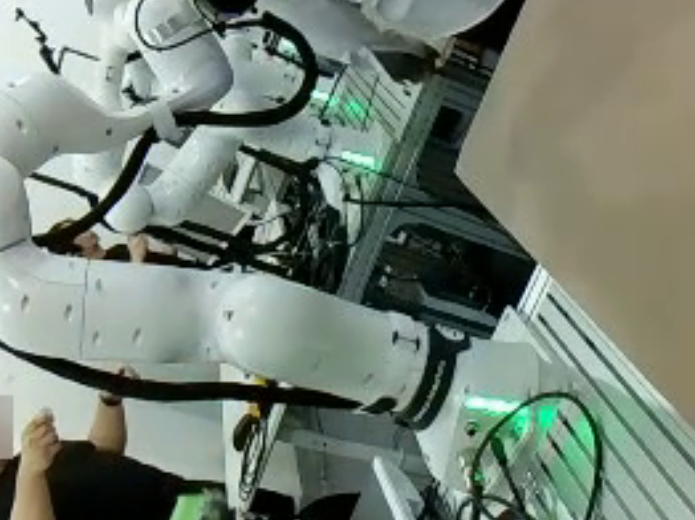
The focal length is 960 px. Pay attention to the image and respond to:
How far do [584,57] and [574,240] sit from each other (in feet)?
0.733

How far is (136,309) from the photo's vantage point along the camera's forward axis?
1.065m

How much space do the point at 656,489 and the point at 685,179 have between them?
313mm

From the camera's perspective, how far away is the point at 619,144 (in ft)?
2.765

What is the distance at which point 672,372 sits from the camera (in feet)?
2.156

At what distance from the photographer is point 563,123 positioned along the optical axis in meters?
0.971

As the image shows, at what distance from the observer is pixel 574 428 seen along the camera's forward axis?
103.0 centimetres

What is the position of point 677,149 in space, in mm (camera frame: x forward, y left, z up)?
(744, -267, 90)

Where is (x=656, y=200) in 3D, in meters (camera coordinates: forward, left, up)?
(0.749, -0.250, 0.049)

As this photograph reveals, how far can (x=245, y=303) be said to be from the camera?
106.4 centimetres

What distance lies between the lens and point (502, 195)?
106.4 centimetres

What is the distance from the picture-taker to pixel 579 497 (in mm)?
978

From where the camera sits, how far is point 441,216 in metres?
2.268

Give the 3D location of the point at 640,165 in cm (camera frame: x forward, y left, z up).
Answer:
(79.1, -25.0, 8.1)
